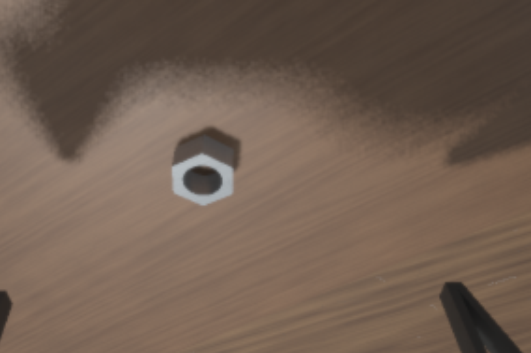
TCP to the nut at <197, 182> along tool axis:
0.034 m
